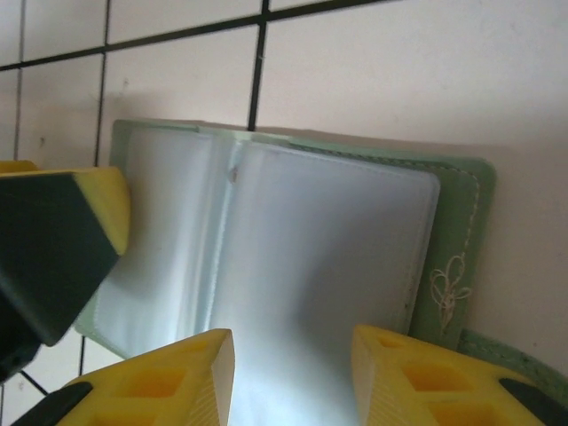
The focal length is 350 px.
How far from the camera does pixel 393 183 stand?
0.097 m

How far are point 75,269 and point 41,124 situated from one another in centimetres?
14.3

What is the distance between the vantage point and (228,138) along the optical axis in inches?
5.10

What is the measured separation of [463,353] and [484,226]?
0.032 meters

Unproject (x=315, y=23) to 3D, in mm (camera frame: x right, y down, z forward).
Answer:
(10, -61, 110)

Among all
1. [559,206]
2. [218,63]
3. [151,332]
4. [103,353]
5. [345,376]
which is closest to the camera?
[559,206]

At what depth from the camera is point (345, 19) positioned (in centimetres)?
10.5

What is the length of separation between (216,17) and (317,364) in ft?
0.424

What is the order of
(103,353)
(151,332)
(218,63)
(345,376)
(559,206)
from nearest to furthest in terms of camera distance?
(559,206), (345,376), (218,63), (151,332), (103,353)

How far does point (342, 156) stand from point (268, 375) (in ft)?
0.249

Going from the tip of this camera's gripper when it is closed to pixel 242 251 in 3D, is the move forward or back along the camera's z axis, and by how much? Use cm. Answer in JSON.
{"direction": "forward", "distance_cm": 2.8}

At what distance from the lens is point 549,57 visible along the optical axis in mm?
78

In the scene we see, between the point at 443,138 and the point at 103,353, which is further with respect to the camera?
the point at 103,353

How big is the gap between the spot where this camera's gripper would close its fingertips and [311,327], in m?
0.017

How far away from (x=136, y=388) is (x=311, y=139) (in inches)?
3.21

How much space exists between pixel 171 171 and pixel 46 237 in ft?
0.174

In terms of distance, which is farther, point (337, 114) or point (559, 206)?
point (337, 114)

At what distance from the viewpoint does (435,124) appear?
3.59 inches

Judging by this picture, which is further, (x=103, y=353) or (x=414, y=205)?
(x=103, y=353)

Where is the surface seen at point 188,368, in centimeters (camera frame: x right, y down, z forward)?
(-1.9, 3.0, 6.9)

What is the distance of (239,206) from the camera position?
122mm

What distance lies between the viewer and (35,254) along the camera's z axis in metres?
0.108

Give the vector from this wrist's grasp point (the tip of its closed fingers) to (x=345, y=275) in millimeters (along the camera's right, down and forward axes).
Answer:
(16, -17, 12)

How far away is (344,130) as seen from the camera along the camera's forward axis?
0.105 meters

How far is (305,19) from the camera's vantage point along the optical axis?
0.112m

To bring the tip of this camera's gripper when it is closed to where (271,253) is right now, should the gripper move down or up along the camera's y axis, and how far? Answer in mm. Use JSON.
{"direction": "up", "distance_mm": 22}

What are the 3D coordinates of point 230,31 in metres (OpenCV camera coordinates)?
(-0.020, -0.069, 0.129)
